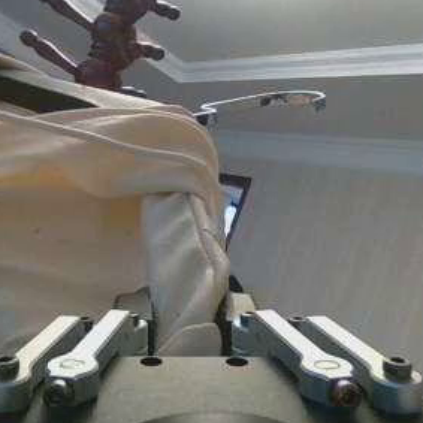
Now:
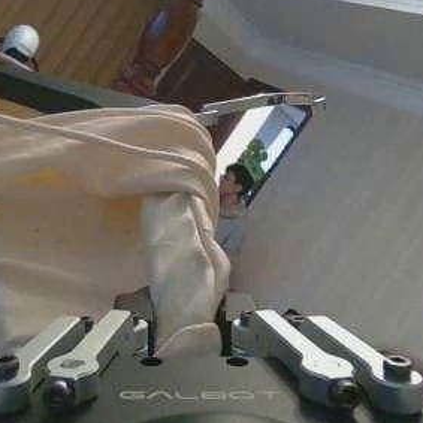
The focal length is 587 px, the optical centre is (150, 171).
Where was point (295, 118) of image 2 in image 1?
[234, 195]
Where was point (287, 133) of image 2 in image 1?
[230, 212]
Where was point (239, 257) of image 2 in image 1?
hidden
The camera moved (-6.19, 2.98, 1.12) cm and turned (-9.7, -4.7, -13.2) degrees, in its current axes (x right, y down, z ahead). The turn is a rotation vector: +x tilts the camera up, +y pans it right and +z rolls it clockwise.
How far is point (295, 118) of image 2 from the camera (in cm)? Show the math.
Match in image 1: (234, 195)
Lens distortion: small
Corrected for the turn = (234, 195) rotated by (9.7, 4.7, 13.2) degrees = (288, 120)
Shift in x = 288 − 295 = -7 px, too small to triangulate
Depth by eye ≈ 493.0 cm
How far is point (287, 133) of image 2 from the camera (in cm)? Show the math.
Match in image 1: (230, 212)
Lens distortion: small
Corrected for the turn = (230, 212) rotated by (9.7, 4.7, 13.2) degrees = (279, 136)
Shift in x = 279 − 287 = -8 px, too small to triangulate
Depth by eye ≈ 497.8 cm
